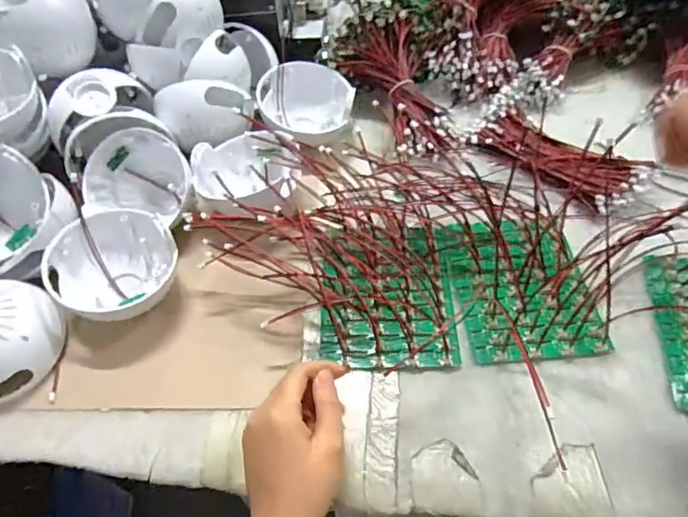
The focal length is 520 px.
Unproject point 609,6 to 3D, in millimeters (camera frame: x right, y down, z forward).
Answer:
(355, -336, 698)

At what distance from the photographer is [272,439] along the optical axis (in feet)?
1.202

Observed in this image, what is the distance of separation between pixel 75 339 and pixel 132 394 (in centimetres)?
8.7

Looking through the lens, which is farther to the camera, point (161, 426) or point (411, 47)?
point (411, 47)

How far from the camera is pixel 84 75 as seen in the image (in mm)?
531

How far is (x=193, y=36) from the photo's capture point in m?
0.566

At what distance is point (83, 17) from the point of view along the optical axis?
0.559m

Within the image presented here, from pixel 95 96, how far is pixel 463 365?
0.449 metres

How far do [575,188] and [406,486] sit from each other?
14.60 inches

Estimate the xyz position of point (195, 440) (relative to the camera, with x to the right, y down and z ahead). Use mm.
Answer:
(-123, 150, 430)

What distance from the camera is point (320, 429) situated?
38.8cm

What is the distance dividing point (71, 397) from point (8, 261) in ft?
0.447

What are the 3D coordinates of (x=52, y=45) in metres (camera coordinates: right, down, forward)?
(-0.294, -0.215, 0.527)

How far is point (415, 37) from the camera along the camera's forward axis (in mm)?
707

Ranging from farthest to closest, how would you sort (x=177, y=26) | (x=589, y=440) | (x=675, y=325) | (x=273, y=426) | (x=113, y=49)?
1. (x=113, y=49)
2. (x=177, y=26)
3. (x=675, y=325)
4. (x=589, y=440)
5. (x=273, y=426)

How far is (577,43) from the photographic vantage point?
69.0cm

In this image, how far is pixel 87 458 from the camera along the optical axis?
42.1 centimetres

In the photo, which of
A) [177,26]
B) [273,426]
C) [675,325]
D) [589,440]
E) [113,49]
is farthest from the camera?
[113,49]

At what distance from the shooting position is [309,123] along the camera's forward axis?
65.4 cm

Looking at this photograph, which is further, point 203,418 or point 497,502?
point 203,418

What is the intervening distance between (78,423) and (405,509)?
0.279 meters

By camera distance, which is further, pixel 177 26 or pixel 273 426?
pixel 177 26

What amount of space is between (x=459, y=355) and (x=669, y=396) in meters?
0.184
